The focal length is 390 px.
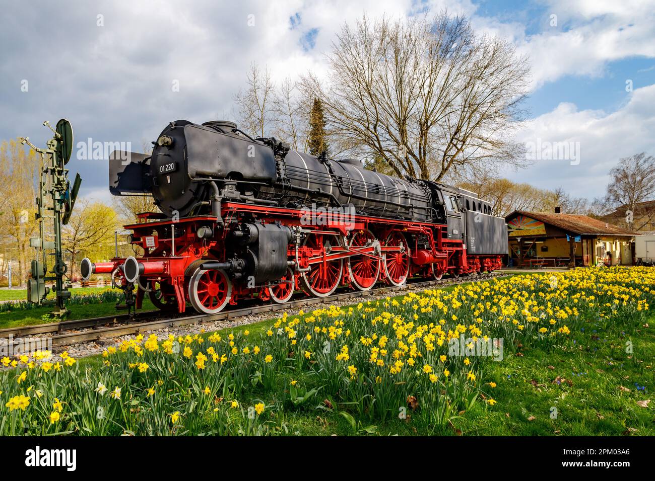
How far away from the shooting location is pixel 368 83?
25.7 metres

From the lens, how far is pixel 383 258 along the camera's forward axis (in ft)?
41.7

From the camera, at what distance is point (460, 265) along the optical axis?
55.3 feet

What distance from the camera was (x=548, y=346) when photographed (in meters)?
5.16

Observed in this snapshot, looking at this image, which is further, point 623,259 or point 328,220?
point 623,259

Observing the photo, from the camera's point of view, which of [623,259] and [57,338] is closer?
[57,338]

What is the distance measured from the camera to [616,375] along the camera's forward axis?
436 centimetres

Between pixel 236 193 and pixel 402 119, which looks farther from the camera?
pixel 402 119

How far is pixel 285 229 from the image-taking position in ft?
29.1

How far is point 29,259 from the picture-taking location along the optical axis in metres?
29.5

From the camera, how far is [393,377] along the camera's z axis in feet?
10.9

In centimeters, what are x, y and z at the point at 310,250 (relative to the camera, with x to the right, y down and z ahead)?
(-44, 27, 1019)

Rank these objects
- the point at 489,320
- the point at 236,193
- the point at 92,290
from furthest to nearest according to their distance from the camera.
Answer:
1. the point at 92,290
2. the point at 236,193
3. the point at 489,320

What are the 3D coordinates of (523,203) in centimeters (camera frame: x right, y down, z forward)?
(2844, -538, 5712)

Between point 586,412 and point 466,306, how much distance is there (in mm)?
3426

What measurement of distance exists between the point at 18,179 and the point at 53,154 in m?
25.8

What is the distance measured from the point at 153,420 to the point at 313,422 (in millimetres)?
1227

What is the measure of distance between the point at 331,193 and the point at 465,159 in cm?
1803

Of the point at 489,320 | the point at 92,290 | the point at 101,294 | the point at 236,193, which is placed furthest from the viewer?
the point at 92,290

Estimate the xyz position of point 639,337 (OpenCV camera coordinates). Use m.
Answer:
(4.50, 1.40, 5.68)

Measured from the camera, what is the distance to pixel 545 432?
310 centimetres

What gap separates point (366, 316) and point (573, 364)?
2.74 meters
